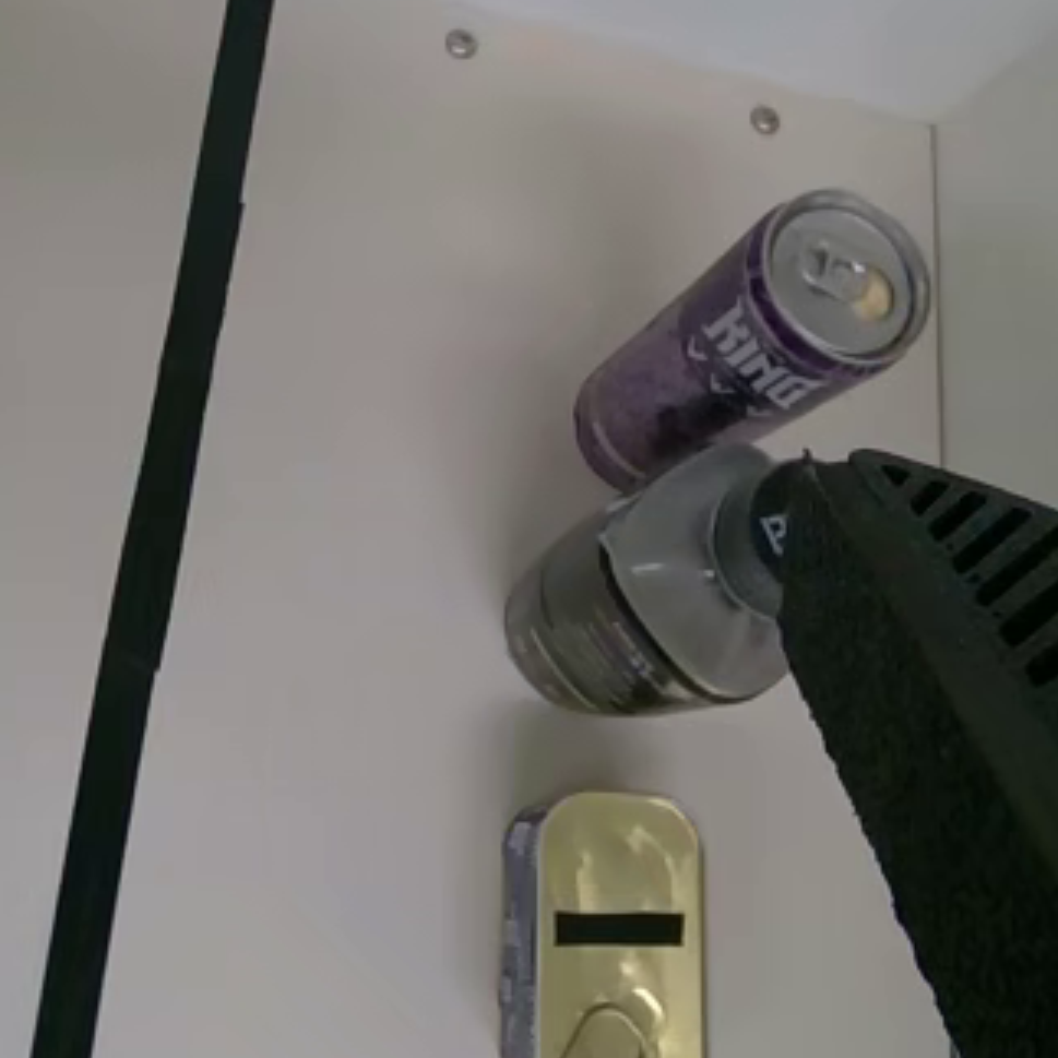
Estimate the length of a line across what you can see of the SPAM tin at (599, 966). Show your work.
Actual size ≈ 6.3 cm
Edge pixels: (506, 966), (705, 966)
Size in the image = 705 − 506 = 199 px
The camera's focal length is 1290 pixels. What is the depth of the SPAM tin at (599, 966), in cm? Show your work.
Distance = focal length × actual size / size in the image = 1290 × 6.3 / 199 = 40.8 cm
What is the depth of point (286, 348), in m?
0.48
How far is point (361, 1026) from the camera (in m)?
0.41
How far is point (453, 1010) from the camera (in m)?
0.42
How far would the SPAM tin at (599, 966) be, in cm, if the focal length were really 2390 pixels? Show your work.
Distance = focal length × actual size / size in the image = 2390 × 6.3 / 199 = 75.7 cm
